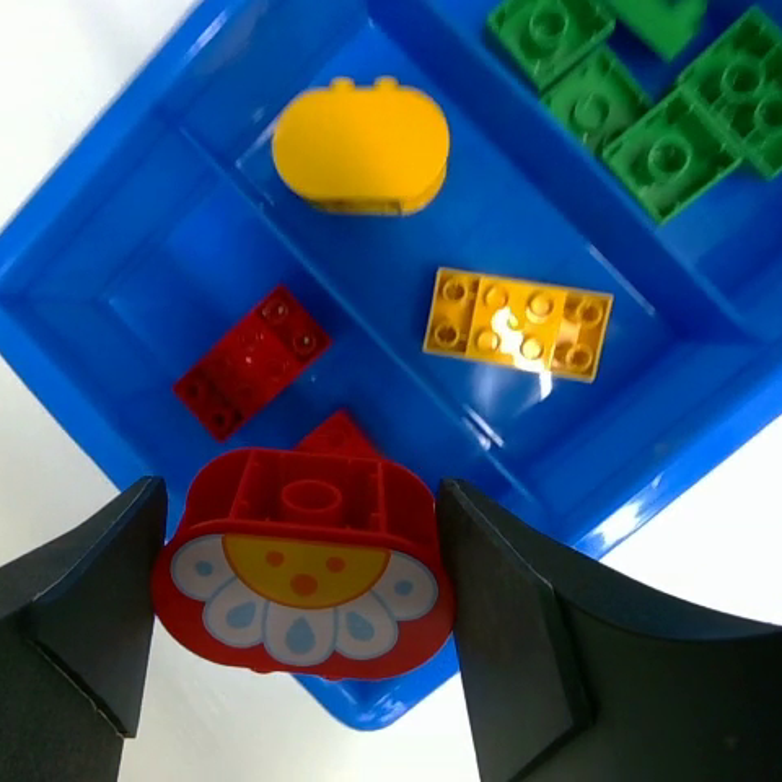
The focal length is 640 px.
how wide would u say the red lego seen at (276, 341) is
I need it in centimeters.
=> 3.1 cm.
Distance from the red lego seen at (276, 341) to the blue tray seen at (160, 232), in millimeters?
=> 67 mm.
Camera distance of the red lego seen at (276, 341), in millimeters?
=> 253 mm.
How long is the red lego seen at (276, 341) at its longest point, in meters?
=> 0.062 m.
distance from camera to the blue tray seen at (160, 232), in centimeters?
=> 26.3 cm.
